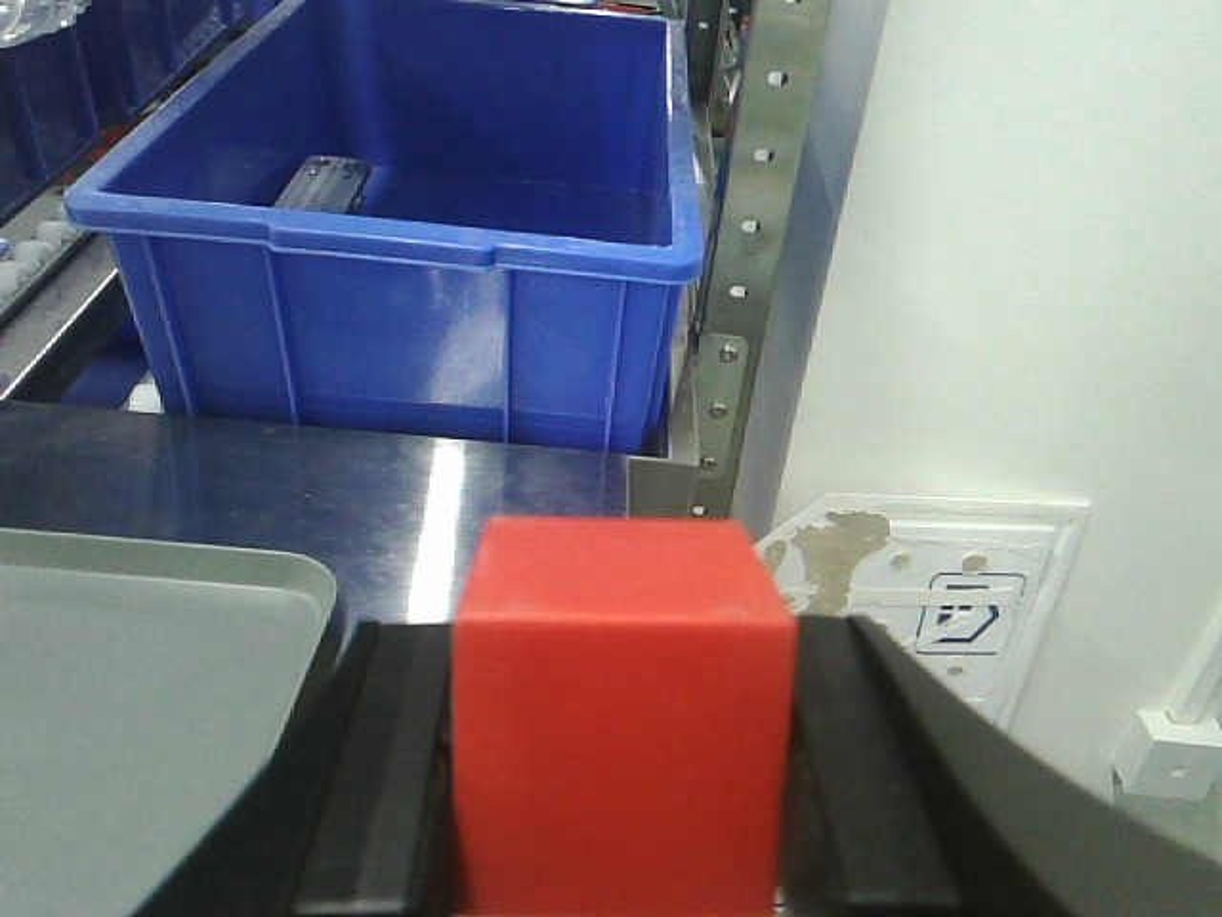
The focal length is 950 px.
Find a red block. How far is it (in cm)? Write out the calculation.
Location: (625, 650)
Edge pixels: (455, 716), (790, 721)
Size in pixels = √((790 − 455)² + (721 − 716)²) = 335 px
True size ≈ 3.2 cm
Distance from the camera = focal length × true size ÷ size in pixels = 950 × 3.2 ÷ 335 = 9.1 cm
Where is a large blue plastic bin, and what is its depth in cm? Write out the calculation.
Location: (493, 300)
Edge pixels: (76, 185), (702, 238)
Size in pixels = √((702 − 76)² + (238 − 185)²) = 628 px
True size ≈ 34.5 cm
Distance from the camera = focal length × true size ÷ size in pixels = 950 × 34.5 ÷ 628 = 52.2 cm
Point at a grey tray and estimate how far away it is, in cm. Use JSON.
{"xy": [155, 658], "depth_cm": 41.2}
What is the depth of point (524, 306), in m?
0.548
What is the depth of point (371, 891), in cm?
7.1
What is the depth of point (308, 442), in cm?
57.7
